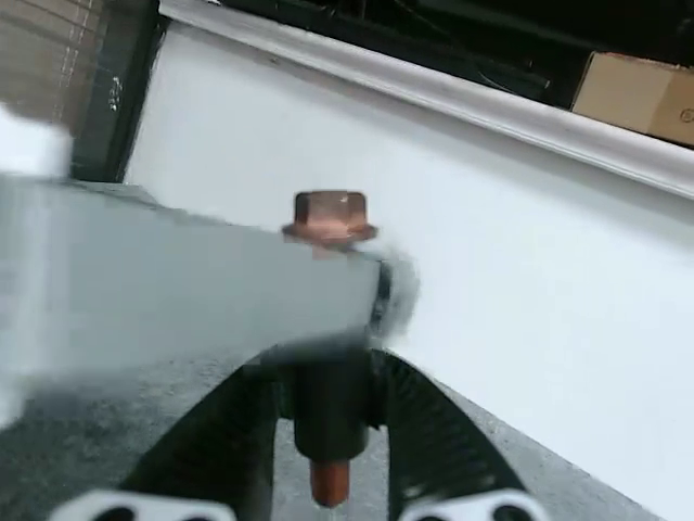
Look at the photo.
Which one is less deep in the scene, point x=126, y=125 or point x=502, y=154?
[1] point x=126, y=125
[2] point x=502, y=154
2
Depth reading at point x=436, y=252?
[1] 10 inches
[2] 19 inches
2
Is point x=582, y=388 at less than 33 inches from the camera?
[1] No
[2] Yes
2
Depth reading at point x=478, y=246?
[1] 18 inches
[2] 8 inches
1
